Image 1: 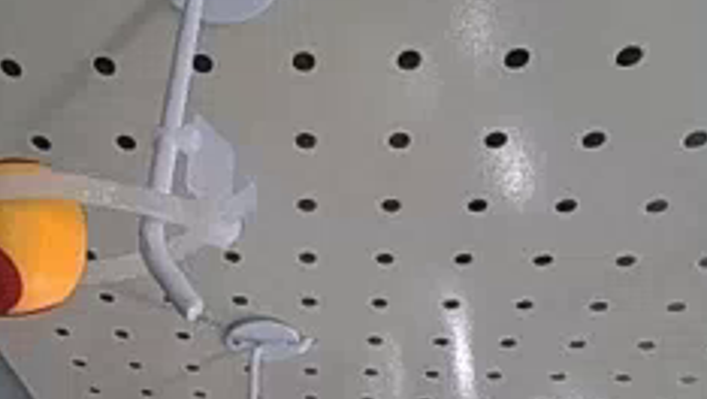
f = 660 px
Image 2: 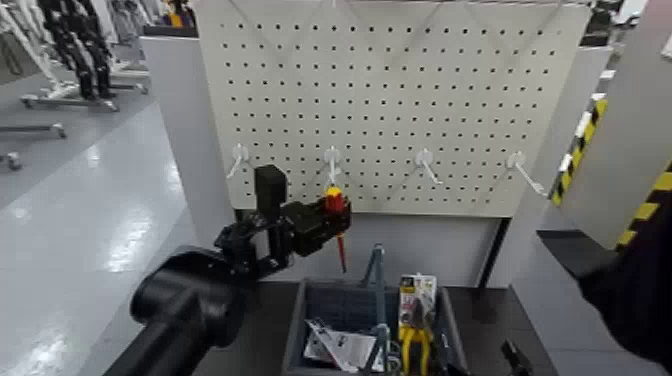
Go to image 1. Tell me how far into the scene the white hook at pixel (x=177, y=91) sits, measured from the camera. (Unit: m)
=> 0.128
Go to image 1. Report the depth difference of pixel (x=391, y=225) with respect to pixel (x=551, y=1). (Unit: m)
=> 0.059
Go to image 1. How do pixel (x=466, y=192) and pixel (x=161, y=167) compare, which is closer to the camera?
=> pixel (x=161, y=167)
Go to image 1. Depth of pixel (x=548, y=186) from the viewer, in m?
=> 0.225
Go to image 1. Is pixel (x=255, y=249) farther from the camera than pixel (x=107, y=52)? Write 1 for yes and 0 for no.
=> 1
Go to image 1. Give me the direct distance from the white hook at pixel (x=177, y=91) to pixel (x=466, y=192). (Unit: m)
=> 0.123
